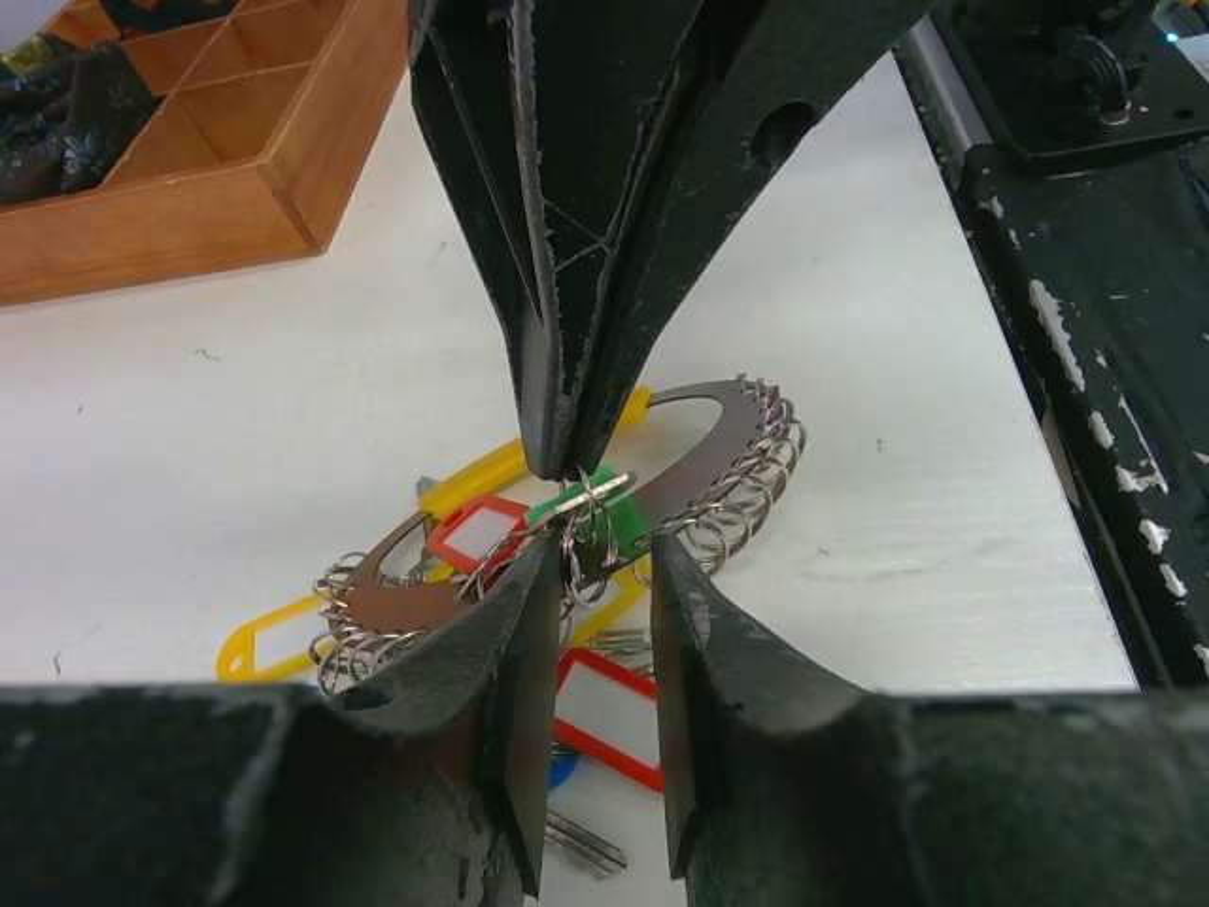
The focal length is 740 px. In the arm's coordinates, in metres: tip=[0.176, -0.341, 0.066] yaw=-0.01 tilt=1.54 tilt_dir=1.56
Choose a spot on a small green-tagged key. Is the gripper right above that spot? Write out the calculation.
Small green-tagged key: pixel (628, 518)
Spot straight below the gripper: (612, 561)
Error right in the picture ≈ 0.003 m
Error up in the picture ≈ 0.012 m
Picture right, in the arm's axes = (cos(yaw), sin(yaw)) = (cos(-0.01), sin(-0.01)) = (1.000, -0.010)
Picture up, in the arm's axes = (-sin(yaw), cos(yaw)) = (0.010, 1.000)
Move = error right × picture right + error up × picture up = 0.003 × (1.000, -0.010) + 0.012 × (0.010, 1.000) = (0.003, 0.012) m
Target = tip + move = (0.176, -0.341) + (0.003, 0.012) = (0.179, -0.329) m
Distance to move = √(0.003² + 0.012²) = 0.012 m
Lined up (within 0.02 m)? 0.012 < 0.02, so yes
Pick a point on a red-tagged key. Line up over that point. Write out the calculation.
Red-tagged key: pixel (480, 524)
Spot straight below the gripper: (612, 561)
Error right in the picture ≈ -0.040 m
Error up in the picture ≈ 0.028 m
Picture right, in the arm's axes = (cos(yaw), sin(yaw)) = (cos(-0.01), sin(-0.01)) = (1.000, -0.010)
Picture up, in the arm's axes = (-sin(yaw), cos(yaw)) = (0.010, 1.000)
Move = error right × picture right + error up × picture up = -0.040 × (1.000, -0.010) + 0.028 × (0.010, 1.000) = (-0.040, 0.028) m
Target = tip + move = (0.176, -0.341) + (-0.040, 0.028) = (0.136, -0.313) m
Distance to move = √((-0.040)² + 0.028²) = 0.049 m
Lined up already (within 0.02 m)? 0.049 ≥ 0.02, so no
